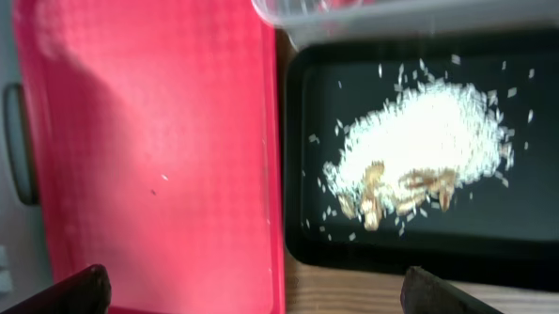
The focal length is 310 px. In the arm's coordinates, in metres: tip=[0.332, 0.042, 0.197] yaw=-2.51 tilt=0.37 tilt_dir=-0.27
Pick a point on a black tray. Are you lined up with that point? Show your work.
Black tray: pixel (487, 243)
Going straight down, the gripper lands at: (307, 176)
Gap right in the picture ≈ 0.156 m
Gap up in the picture ≈ -0.050 m
Picture right, in the arm's axes = (cos(yaw), sin(yaw)) = (cos(-2.51), sin(-2.51)) = (-0.807, -0.590)
Picture up, in the arm's axes = (-sin(yaw), cos(yaw)) = (0.590, -0.807)
Move = gap right · picture right + gap up · picture up = 0.156 · (-0.807, -0.590) + (-0.050) · (0.590, -0.807) = (-0.155, -0.052) m
Target = tip + move = (0.332, 0.042) + (-0.155, -0.052) = (0.177, -0.010) m
Distance to move = √((-0.155)² + (-0.052)²) = 0.163 m
Lined up (within 0.02 m)? 0.163 ≥ 0.02, so no
